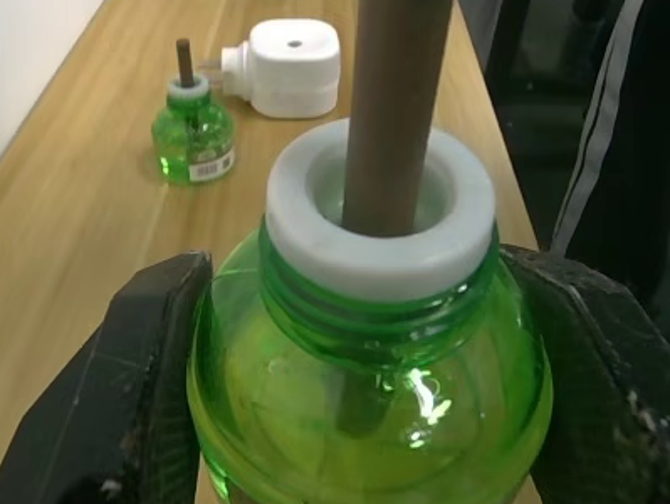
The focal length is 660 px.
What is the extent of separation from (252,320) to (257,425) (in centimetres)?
1.1

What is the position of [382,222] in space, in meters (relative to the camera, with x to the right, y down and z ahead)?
(0.004, -0.003, 0.066)

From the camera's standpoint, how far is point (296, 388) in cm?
7.0

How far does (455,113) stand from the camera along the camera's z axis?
42.2 cm

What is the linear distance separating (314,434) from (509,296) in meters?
0.03

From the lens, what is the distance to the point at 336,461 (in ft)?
0.23

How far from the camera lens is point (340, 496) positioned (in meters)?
0.07

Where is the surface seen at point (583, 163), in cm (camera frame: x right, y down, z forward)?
(31.1, -11.2, 84.7)

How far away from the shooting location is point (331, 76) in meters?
0.39

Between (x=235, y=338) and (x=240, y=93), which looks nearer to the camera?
(x=235, y=338)

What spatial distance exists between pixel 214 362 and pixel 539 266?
0.134 feet

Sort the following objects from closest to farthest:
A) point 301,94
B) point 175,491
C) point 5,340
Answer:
point 175,491
point 5,340
point 301,94

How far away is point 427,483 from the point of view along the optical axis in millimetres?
71

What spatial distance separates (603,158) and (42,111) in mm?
649

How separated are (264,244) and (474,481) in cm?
3.3

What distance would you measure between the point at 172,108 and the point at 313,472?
11.53 inches

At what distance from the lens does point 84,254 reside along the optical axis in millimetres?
328

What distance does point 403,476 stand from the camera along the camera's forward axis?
7.1cm

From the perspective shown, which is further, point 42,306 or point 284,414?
point 42,306

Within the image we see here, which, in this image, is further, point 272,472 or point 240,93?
point 240,93

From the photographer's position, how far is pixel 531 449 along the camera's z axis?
0.242 feet

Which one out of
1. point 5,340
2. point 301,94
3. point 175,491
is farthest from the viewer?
point 301,94

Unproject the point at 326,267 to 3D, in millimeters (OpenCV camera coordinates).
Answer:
(-1, 1, 62)
